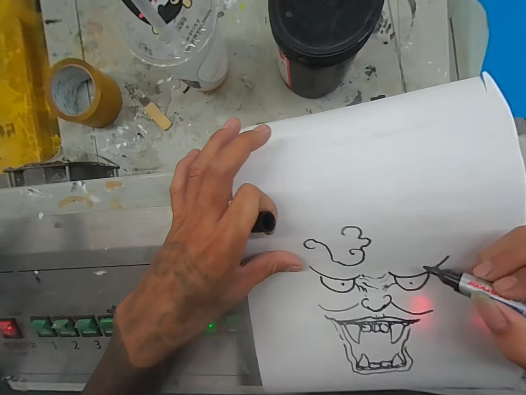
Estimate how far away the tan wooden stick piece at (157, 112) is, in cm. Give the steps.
Edge pixels: (141, 98), (169, 128)
True size: about 7.4 cm
Size in pixels = sqrt((169 - 141)^2 + (128 - 98)^2) = 41 px
Focal length: about 230 px
Distance = focal length * true size / size in pixels = 230 * 7.4 / 41 = 41.5 cm
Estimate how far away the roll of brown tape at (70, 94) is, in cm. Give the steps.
Edge pixels: (45, 94), (121, 94)
True size: about 12.9 cm
Size in pixels = 121 - 45 = 76 px
Distance = focal length * true size / size in pixels = 230 * 12.9 / 76 = 39.0 cm
